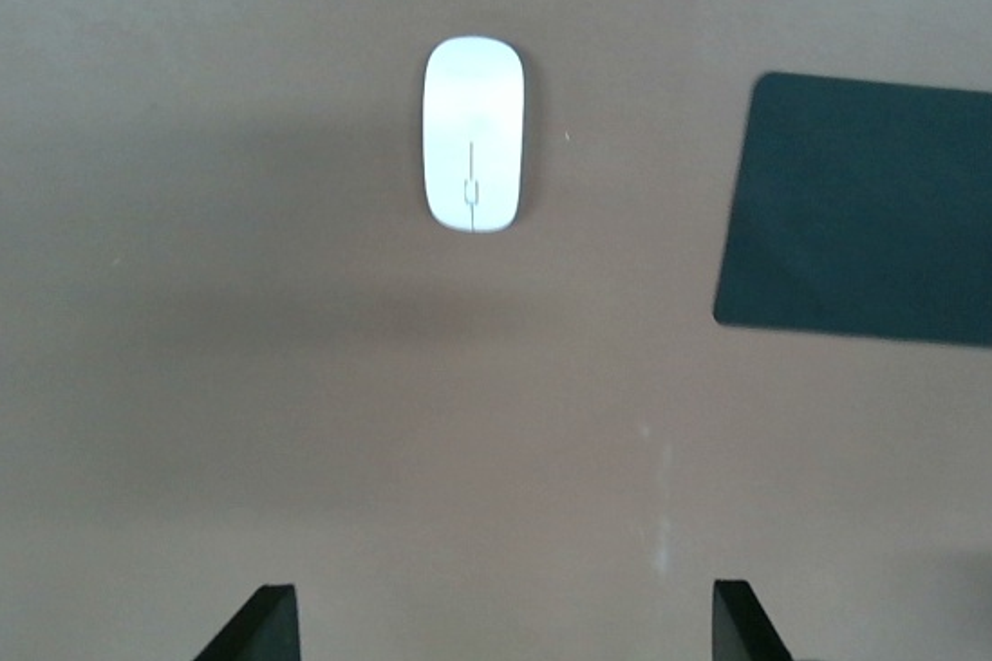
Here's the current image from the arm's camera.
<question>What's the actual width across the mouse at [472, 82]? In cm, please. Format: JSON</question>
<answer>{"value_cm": 5.8}</answer>
